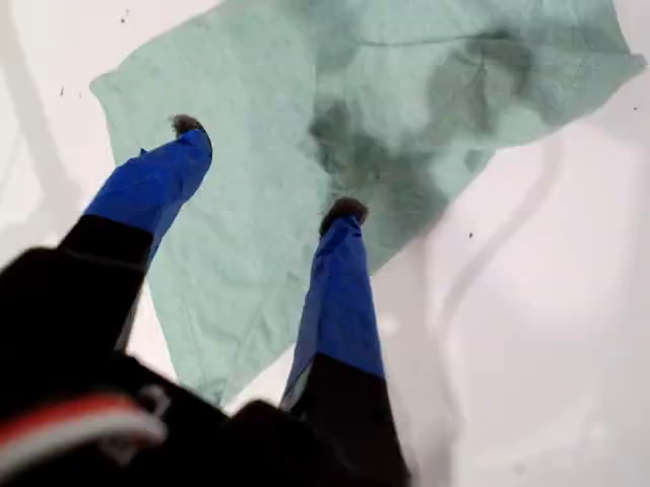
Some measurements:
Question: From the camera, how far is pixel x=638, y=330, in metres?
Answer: approximately 0.263 metres

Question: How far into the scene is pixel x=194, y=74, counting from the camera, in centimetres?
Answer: approximately 34.7 centimetres

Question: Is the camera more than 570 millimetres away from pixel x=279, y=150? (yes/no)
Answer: no

